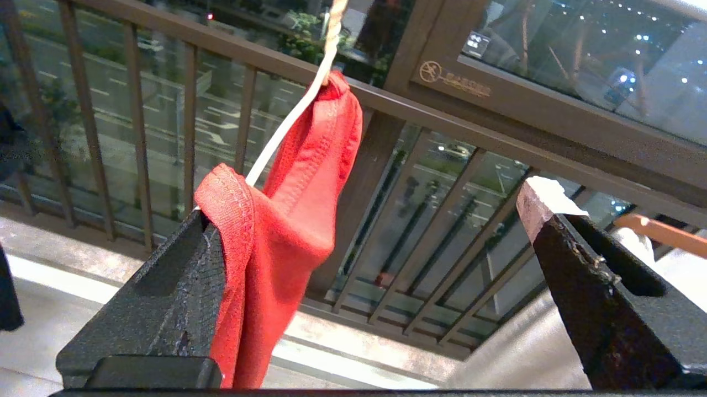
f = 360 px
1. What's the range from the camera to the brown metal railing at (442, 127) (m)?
0.735 meters.
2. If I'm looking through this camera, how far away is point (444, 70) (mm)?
703 millimeters.
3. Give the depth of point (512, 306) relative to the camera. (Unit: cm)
111.2 centimeters.
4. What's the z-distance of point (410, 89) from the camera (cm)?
73.6 centimeters.
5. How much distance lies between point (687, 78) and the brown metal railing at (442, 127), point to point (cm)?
47.2 centimeters.
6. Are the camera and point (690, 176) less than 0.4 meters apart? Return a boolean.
False
